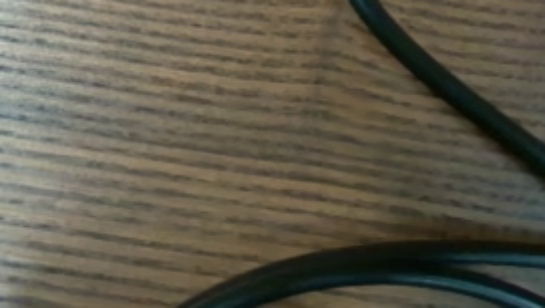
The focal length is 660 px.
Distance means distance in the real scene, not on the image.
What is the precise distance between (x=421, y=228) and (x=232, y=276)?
2.9 centimetres

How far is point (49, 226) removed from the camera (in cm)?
9.6

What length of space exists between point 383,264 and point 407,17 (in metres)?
0.037

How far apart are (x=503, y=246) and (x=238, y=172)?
4.1 centimetres

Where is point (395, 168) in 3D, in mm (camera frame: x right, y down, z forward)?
(18, 2, 101)

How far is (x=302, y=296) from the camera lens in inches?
3.99

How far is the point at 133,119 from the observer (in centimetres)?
9.7

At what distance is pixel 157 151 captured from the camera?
9.7cm

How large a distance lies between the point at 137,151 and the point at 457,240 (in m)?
0.050

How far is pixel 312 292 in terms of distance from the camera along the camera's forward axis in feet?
0.333

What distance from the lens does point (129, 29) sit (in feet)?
0.314

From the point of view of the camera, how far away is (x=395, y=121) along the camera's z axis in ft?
0.331

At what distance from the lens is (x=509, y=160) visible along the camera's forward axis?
0.103 m

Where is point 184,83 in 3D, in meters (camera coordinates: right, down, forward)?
(-0.013, -0.011, 0.097)

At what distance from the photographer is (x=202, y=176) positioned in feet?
0.323

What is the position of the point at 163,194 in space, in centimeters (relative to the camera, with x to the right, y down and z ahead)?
(-1.7, 0.6, 9.8)
